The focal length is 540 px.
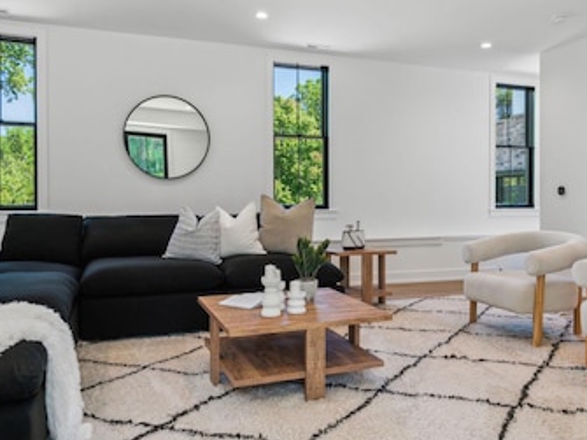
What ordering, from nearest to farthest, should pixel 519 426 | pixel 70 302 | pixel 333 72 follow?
pixel 519 426 < pixel 70 302 < pixel 333 72

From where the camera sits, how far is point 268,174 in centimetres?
565

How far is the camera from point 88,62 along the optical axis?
5.12m

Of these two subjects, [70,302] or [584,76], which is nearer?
[70,302]

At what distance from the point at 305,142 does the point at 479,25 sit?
2141 mm

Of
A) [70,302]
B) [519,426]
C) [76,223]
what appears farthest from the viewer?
[76,223]

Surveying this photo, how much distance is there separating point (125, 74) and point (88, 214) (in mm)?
1373

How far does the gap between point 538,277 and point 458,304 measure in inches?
52.7

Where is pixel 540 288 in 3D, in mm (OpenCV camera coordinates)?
(1598, 439, 3364)

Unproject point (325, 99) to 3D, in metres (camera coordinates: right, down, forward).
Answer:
(0.36, -1.35, 5.91)

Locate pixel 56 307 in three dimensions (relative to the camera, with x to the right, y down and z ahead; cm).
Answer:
(-117, 43, 281)

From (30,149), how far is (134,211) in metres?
1.04

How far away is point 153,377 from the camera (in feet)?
9.65

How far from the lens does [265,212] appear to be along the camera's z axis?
472 centimetres

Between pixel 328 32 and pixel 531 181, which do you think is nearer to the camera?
pixel 328 32

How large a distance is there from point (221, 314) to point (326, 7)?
110 inches

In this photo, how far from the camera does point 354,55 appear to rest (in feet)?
19.1

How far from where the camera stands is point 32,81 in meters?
5.05

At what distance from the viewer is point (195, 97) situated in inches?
214

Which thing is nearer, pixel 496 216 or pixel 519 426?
pixel 519 426

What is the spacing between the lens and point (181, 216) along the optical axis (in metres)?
4.46

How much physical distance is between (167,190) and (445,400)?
12.0ft

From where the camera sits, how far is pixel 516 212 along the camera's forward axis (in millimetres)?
6671
